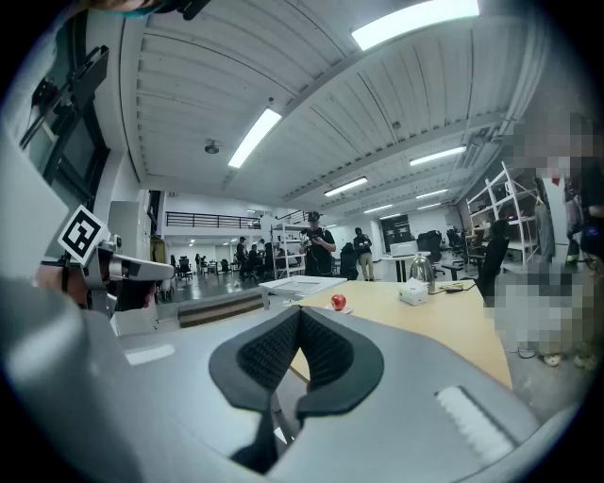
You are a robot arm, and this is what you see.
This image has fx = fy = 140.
(1) Give the pixel coordinates of an apple.
Solution: (338, 301)
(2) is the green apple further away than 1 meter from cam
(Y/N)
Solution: I don't see a green apple.
(3) i need the depth for the spot at pixel (195, 324)
(Unit: meters)
Solution: 1.83 meters
